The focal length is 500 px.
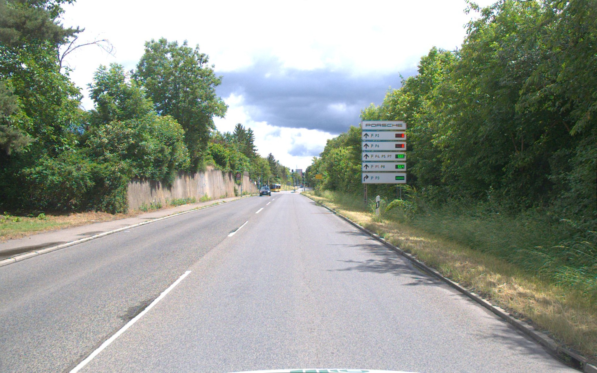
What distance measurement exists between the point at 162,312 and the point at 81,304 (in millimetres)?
1483

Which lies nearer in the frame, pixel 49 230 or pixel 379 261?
pixel 379 261

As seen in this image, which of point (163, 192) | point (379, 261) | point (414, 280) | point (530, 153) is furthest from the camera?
point (163, 192)

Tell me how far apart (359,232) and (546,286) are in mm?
9046

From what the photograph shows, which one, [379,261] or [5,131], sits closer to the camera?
[379,261]

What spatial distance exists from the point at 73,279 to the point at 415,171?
752 inches

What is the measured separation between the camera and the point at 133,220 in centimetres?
2323

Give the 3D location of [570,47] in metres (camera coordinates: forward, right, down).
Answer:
(10.07, 5.35, -2.60)

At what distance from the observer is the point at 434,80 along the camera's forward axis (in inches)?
1090

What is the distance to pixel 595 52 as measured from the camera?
9522 mm

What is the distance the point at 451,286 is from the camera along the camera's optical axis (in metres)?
8.05

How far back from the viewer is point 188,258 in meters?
10.7

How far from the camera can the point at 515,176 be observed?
17.1 metres

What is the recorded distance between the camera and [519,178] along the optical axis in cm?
1704

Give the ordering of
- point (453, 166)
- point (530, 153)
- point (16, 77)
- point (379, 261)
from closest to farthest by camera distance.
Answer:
1. point (379, 261)
2. point (530, 153)
3. point (453, 166)
4. point (16, 77)

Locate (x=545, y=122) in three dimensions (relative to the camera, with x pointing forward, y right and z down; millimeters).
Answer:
(15965, 7699, -1852)

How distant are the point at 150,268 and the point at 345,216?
1524 centimetres

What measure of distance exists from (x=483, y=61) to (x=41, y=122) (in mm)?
17186

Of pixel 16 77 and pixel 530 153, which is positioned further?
pixel 16 77

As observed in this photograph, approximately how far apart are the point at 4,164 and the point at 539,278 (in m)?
24.5

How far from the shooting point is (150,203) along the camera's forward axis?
29.7m

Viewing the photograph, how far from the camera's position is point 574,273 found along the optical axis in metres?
7.66

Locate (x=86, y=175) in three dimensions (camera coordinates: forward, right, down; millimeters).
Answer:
(21641, -9359, -338)
